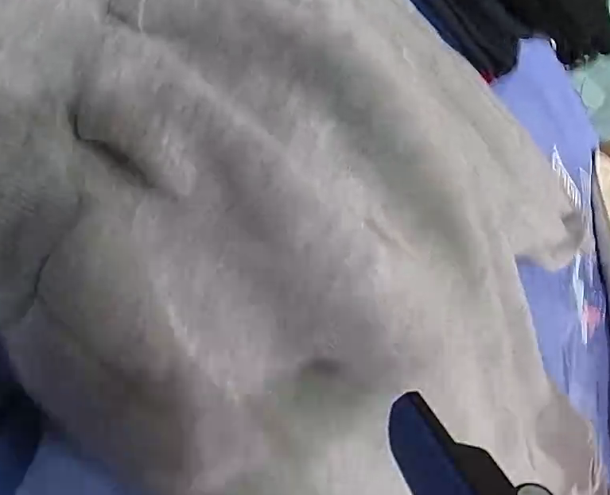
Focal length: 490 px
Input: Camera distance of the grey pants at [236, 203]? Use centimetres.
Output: 12.9cm
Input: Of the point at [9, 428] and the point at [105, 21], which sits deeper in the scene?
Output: the point at [105, 21]
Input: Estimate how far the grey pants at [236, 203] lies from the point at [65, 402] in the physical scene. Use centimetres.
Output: 6.7cm
